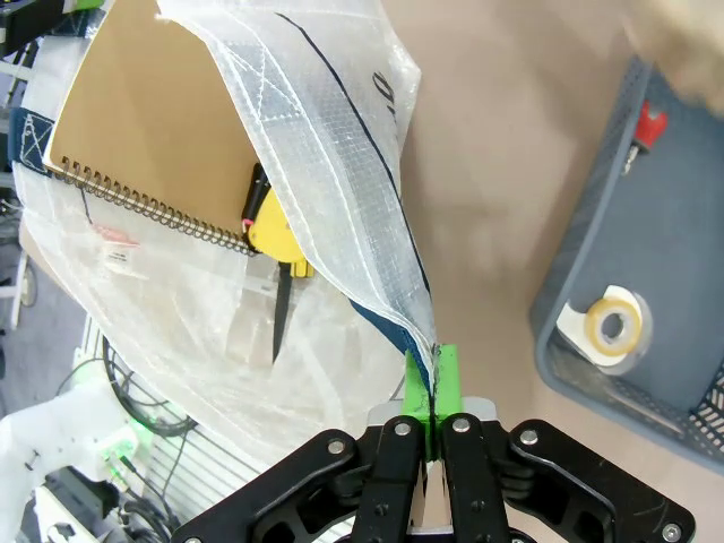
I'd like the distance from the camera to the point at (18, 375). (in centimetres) Estimated at 219cm.
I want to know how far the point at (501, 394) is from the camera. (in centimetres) Approximately 33cm.
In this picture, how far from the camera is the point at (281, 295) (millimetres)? About 360mm from the camera.
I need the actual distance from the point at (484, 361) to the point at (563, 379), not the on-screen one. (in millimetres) Straight line: 134mm.
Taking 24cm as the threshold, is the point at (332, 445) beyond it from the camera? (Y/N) N
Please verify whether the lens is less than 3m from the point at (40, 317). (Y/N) Y
